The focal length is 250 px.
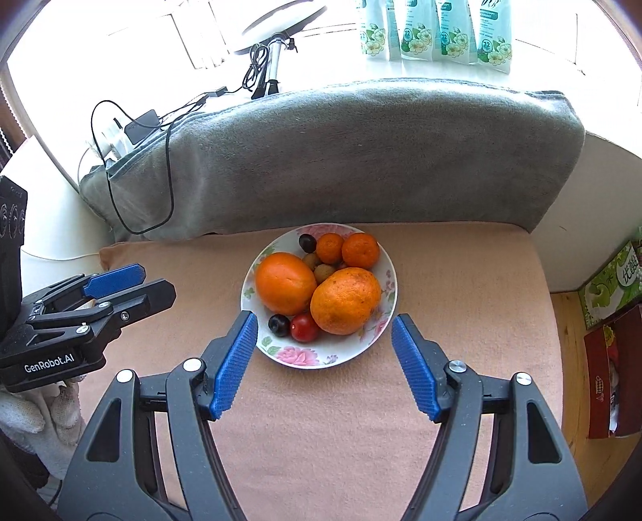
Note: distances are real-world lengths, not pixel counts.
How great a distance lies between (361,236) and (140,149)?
32.9 cm

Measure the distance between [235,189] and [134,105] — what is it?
739mm

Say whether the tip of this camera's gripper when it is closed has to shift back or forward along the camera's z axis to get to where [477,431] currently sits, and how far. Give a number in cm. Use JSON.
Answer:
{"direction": "back", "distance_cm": 8.7}

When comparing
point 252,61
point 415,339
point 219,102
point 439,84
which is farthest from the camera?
point 219,102

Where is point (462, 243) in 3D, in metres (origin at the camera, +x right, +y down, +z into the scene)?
(0.180, -0.012, 0.282)

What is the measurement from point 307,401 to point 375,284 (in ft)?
0.473

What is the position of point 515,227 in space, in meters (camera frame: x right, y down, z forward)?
(0.275, -0.035, 0.272)

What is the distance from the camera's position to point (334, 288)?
0.714ft

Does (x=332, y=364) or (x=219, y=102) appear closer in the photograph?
(x=332, y=364)

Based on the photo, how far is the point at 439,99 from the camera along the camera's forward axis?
0.167m

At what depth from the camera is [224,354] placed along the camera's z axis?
0.262ft

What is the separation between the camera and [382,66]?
275 mm

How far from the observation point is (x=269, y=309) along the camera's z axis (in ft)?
0.935

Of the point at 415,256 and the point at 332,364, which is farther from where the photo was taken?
the point at 415,256

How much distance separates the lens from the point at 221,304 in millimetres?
318

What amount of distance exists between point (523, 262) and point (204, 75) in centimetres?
108.7

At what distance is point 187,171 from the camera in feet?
0.901

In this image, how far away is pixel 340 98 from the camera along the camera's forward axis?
0.188m

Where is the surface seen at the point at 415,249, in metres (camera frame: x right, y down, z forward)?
(0.115, -0.005, 0.294)

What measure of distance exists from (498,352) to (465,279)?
98 millimetres

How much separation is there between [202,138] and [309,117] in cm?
12.1

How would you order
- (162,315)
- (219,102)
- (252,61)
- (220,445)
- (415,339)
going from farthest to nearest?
(162,315) > (219,102) > (252,61) > (220,445) > (415,339)

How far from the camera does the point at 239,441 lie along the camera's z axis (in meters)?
0.208

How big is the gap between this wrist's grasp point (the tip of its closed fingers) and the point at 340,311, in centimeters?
8.4

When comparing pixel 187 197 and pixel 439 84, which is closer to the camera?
pixel 439 84

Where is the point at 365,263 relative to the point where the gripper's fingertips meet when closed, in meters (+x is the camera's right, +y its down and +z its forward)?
(0.045, -0.025, 0.130)

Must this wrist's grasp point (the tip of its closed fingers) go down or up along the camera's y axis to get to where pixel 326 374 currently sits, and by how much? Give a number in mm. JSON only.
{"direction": "down", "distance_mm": 94}
